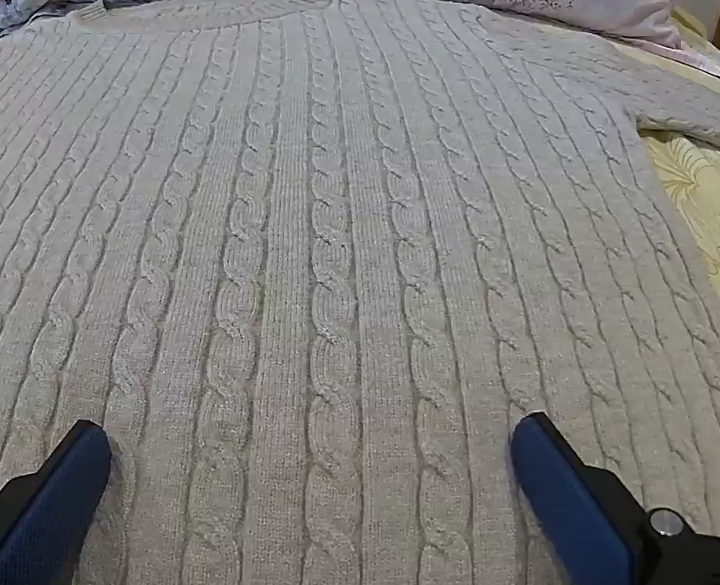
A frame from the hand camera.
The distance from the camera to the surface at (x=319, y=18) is 29.0 centimetres.
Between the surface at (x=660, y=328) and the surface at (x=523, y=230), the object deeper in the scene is the surface at (x=523, y=230).
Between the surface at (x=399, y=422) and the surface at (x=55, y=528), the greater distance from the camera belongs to the surface at (x=399, y=422).
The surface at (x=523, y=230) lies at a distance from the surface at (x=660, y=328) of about 5.9 centimetres.
